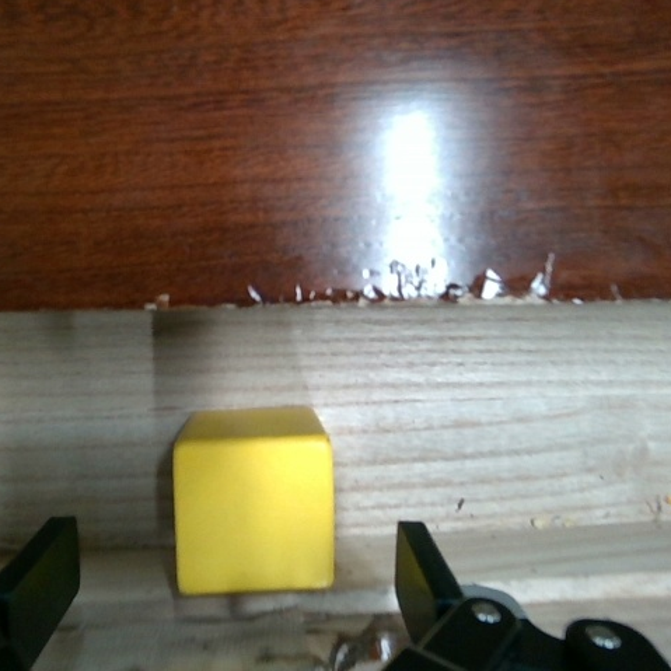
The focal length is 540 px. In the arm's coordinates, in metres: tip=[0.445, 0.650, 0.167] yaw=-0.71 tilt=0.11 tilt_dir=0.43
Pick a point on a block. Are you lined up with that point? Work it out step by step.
Block: pixel (252, 499)
Going straight down, the gripper lands at: (242, 529)
Gap right in the picture: about 0.003 m
Gap up in the picture: about 0.009 m
Picture right, in the arm's axes = (cos(yaw), sin(yaw)) = (cos(-0.71), sin(-0.71)) = (0.758, -0.652)
Picture up, in the arm's axes = (-sin(yaw), cos(yaw)) = (0.652, 0.758)
Move = gap right * picture right + gap up * picture up = 0.003 * (0.758, -0.652) + 0.009 * (0.652, 0.758) = (0.008, 0.005) m
Goal = tip + move = (0.445, 0.650) + (0.008, 0.005) = (0.453, 0.655) m
Length of the move = sqrt(0.008^2 + 0.005^2) = 0.009 m
Lined up (within 0.02 m)? 0.009 < 0.02, so yes
